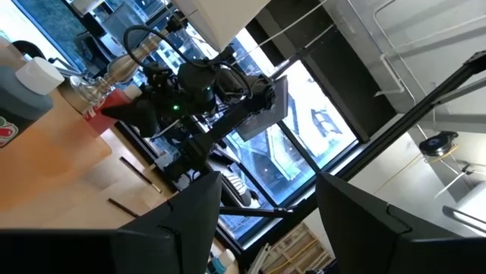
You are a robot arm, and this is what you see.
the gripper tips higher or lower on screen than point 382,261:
higher
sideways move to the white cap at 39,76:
left 18.8 centimeters
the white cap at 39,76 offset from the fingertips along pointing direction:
11.9 centimeters
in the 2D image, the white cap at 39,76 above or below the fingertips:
above
